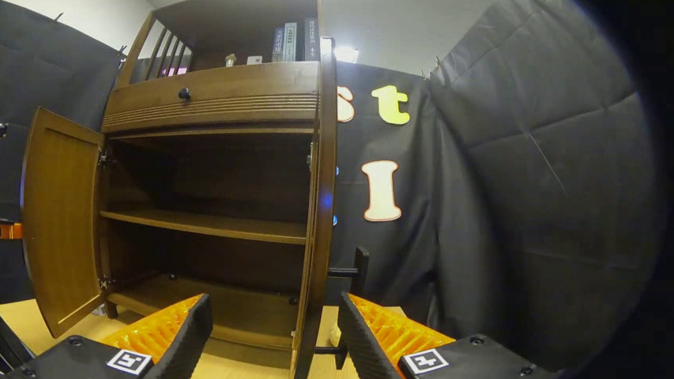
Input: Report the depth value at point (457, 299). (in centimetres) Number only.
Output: 82.3
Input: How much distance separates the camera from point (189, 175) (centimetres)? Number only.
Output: 76.7
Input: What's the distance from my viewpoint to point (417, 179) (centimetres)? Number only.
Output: 114.8
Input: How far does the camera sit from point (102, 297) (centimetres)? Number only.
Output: 40.0
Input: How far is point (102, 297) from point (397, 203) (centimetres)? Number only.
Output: 116.9
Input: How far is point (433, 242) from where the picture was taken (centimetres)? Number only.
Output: 104.7
